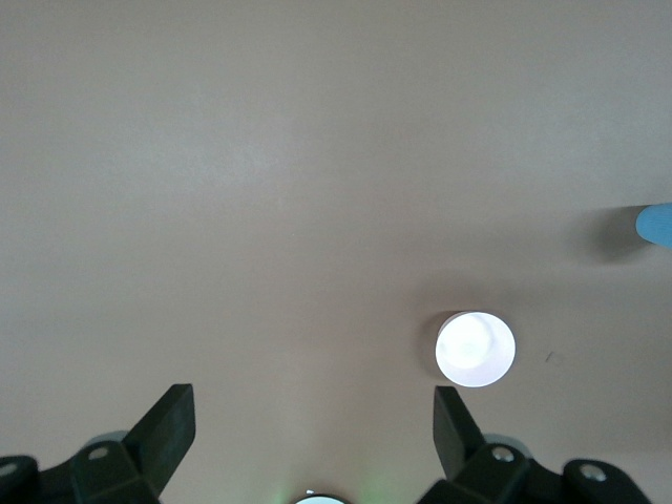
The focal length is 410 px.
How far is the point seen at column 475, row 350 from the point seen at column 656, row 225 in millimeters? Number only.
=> 307
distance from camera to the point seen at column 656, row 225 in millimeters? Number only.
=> 554
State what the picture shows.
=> The picture shows a robot gripper's black fingers over a plain greyish surface with a white round object and a partly visible blue object.
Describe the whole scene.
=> A plain greyish-beige surface fills most of the view, with a bright white round object at the lower right and part of a blue object at the right edge. Two black gripper fingers reach in from the bottom corners, and another pale rounded object is partly visible at the bottom edge between them.
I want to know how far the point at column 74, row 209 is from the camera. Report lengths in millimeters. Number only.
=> 641
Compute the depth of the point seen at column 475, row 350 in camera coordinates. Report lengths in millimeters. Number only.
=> 649
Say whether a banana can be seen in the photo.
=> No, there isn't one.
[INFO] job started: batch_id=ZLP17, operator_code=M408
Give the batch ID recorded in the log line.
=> ZLP17
